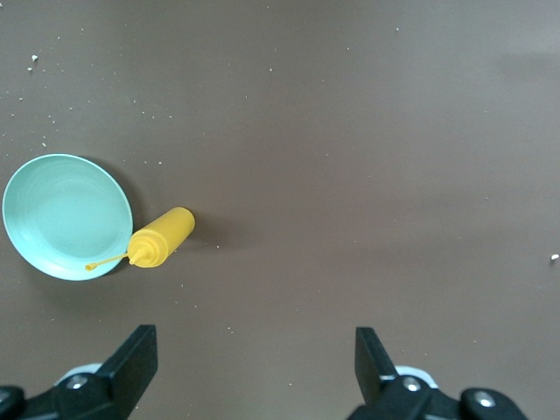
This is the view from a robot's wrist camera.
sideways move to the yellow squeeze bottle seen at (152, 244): left 13.6 cm
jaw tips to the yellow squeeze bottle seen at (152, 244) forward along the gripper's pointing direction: 22.8 cm
